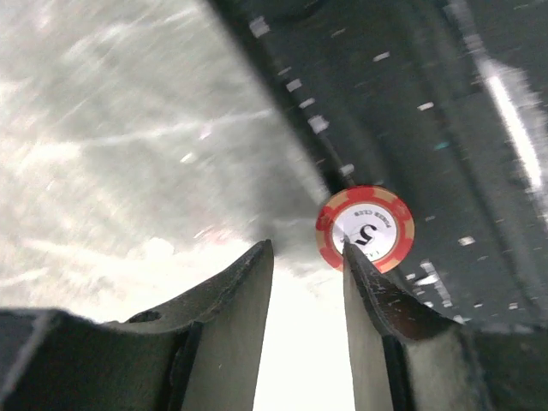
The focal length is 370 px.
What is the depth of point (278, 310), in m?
0.165
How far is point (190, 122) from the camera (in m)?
0.137
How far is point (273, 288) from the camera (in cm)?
16.1
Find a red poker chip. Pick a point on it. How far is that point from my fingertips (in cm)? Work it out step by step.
Where the fingertips would meet: at (306, 251), depth ≈ 14.9 cm
Red poker chip: at (364, 214), depth ≈ 14.6 cm
Ahead = object depth - fingertip depth = 14.6 - 14.9 = -0.3 cm
Right of the fingertips ≈ 2.3 cm
Down from the fingertips ≈ -1.5 cm
Distance = sqrt(ahead^2 + right^2 + down^2) = sqrt((-0.3)^2 + 2.3^2 + (-1.5)^2) = 2.8 cm
